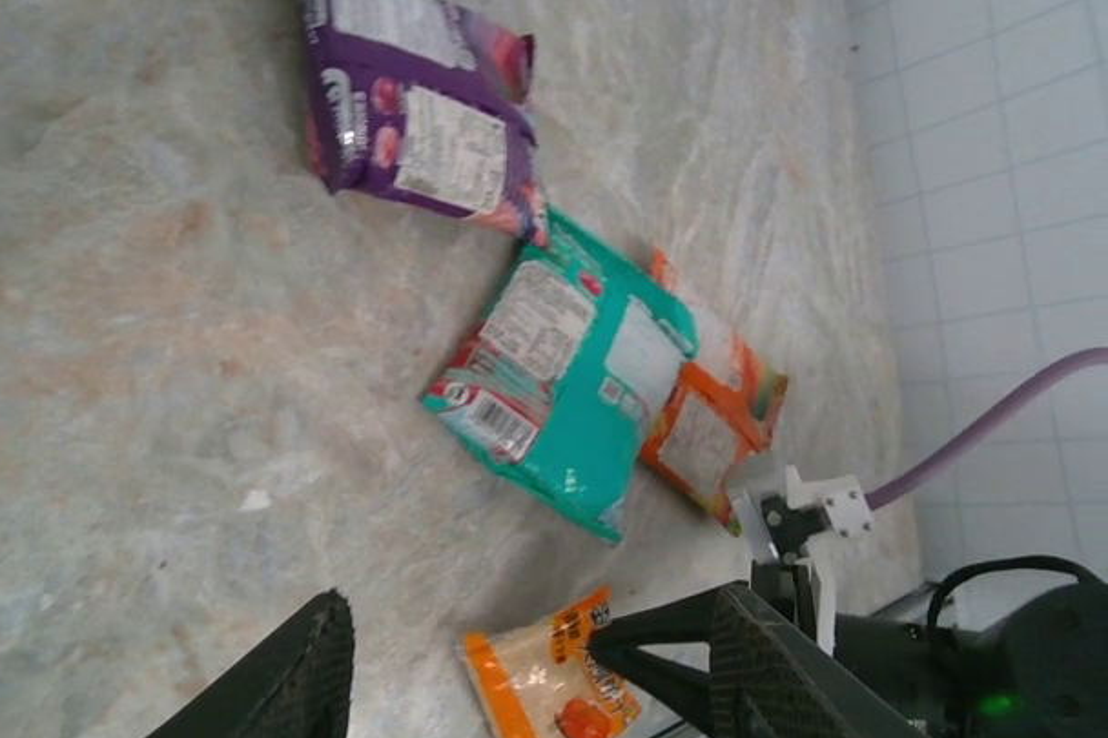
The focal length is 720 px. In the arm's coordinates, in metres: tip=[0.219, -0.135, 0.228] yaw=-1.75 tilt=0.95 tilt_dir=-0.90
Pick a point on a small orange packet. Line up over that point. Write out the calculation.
Small orange packet: at (534, 707)
Where the gripper would land: (115, 556)
Offset right in the image: about 0.187 m
Offset up in the image: about -0.080 m
Image right, in the arm's axes = (cos(yaw), sin(yaw)) = (cos(-1.75), sin(-1.75)) = (-0.178, -0.984)
Image up, in the arm's axes = (-sin(yaw), cos(yaw)) = (0.984, -0.178)
Move = offset right * image right + offset up * image up = 0.187 * (-0.178, -0.984) + (-0.080) * (0.984, -0.178) = (-0.112, -0.170) m
Goal = tip + move = (0.219, -0.135) + (-0.112, -0.170) = (0.107, -0.305) m
Length of the move = sqrt((-0.112)^2 + (-0.170)^2) = 0.204 m
Already lined up (within 0.02 m)? 0.204 >= 0.02, so no
